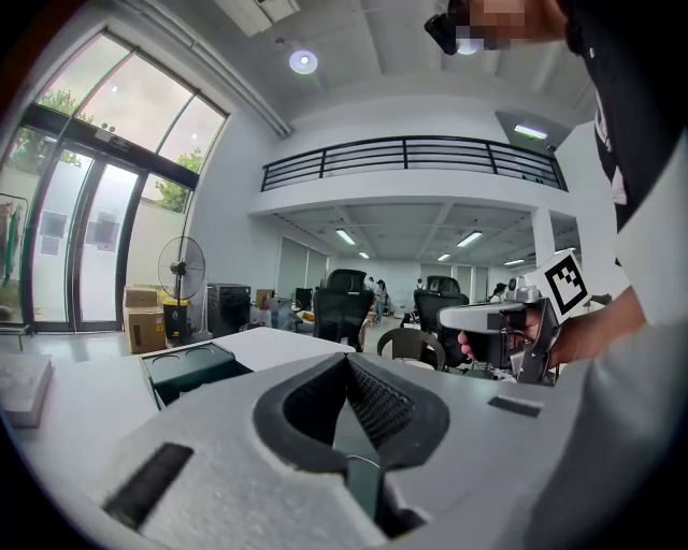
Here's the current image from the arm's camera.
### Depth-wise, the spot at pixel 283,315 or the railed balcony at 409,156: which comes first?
The railed balcony at 409,156.

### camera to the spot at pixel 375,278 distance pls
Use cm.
559 centimetres.

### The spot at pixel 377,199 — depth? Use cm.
242 centimetres.

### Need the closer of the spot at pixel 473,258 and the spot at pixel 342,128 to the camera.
The spot at pixel 342,128.

